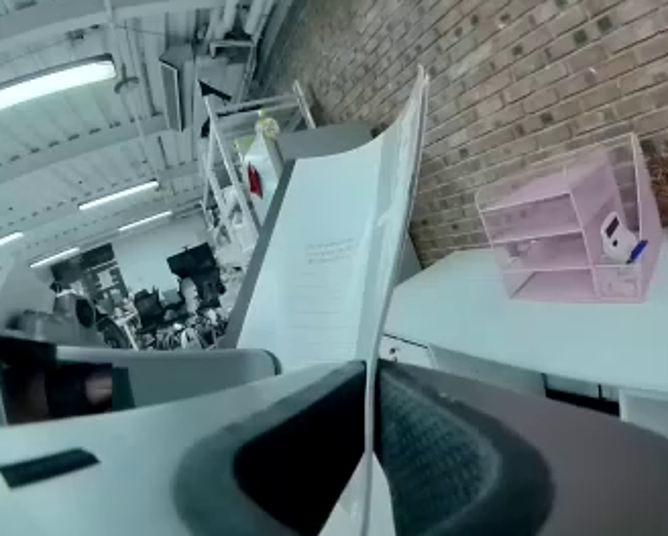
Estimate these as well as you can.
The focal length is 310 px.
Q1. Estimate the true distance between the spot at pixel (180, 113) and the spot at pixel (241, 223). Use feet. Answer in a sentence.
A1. My estimate is 4.9 ft.

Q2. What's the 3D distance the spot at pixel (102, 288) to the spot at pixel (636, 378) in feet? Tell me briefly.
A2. About 21.8 ft, straight-line.

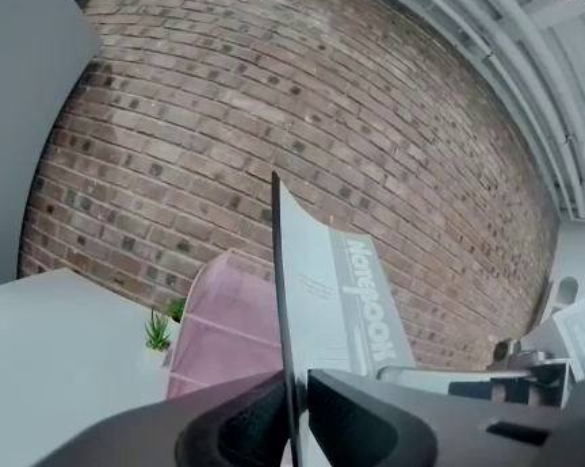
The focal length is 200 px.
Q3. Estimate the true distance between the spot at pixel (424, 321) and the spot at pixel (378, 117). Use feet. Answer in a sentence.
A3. My estimate is 2.8 ft.

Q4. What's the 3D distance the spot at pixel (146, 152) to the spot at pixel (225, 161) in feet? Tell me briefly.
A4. About 0.8 ft, straight-line.

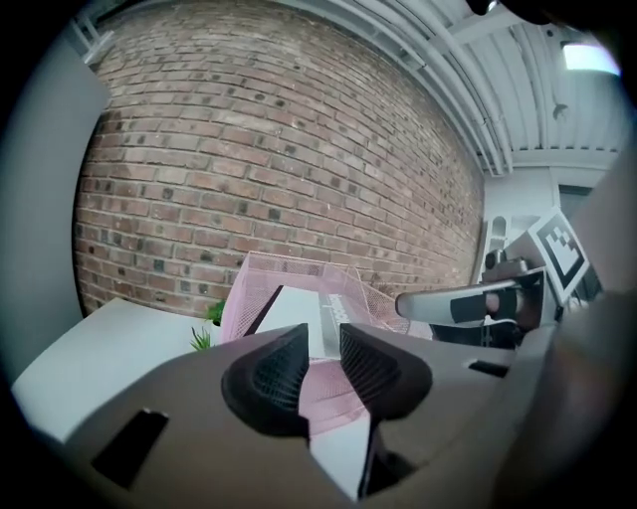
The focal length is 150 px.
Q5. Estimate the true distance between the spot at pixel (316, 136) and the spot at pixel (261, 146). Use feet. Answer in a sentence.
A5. My estimate is 0.7 ft.

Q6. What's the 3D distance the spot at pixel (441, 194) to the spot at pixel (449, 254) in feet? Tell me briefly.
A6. About 1.7 ft, straight-line.

